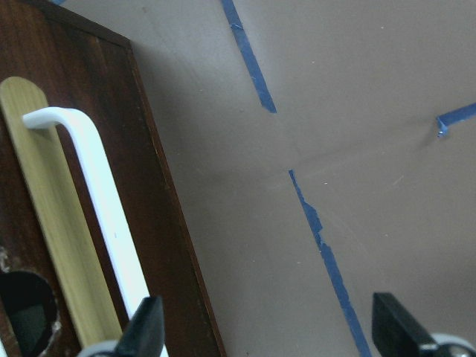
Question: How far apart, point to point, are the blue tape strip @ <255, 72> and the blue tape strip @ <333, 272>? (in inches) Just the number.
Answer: 7.5

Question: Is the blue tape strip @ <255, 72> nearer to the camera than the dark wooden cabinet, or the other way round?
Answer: dark wooden cabinet

